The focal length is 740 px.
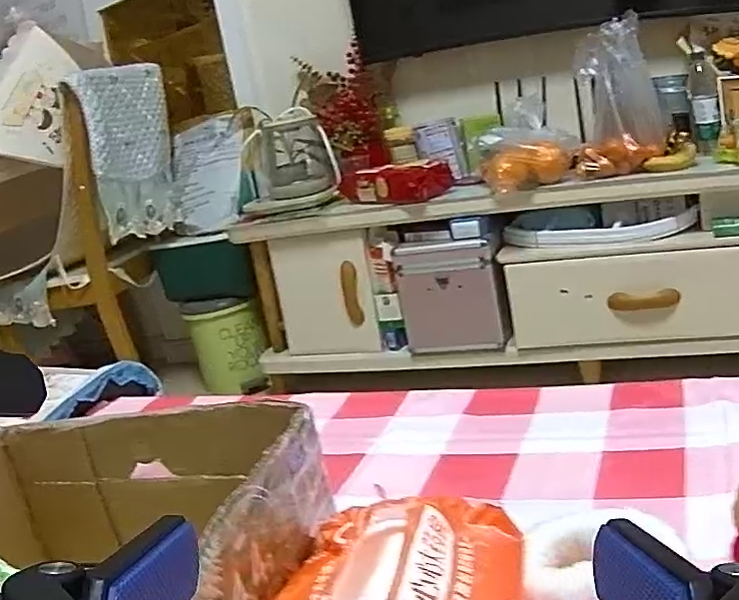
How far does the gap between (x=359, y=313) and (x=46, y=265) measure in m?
0.82

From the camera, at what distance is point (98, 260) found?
1730mm

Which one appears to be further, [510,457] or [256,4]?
[256,4]

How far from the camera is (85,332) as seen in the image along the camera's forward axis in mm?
2256

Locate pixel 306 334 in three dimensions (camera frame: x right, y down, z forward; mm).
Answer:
(-147, 80, 1728)

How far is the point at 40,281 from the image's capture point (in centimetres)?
175.7

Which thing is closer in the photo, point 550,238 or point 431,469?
point 431,469

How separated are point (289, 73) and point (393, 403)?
146.0 cm

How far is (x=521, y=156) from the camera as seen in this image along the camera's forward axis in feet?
4.56

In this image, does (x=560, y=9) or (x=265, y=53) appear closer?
(x=560, y=9)

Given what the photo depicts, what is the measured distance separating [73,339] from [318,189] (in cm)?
106.9

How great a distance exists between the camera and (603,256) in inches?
53.50

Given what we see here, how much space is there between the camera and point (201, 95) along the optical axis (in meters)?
2.06

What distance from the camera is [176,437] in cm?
37.5

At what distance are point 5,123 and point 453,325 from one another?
1132mm

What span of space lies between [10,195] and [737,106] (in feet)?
5.35

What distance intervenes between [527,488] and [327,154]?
1369mm

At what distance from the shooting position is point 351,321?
1.66 metres

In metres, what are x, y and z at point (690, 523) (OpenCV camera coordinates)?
(0.168, 0.115, 0.352)

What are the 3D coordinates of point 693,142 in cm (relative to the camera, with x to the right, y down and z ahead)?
(65.1, -32.8, 138.9)

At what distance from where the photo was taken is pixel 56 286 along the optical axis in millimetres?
1768

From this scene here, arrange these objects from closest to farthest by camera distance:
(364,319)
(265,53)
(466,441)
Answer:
1. (466,441)
2. (364,319)
3. (265,53)

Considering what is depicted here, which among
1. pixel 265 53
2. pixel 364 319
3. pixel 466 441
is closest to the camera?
pixel 466 441
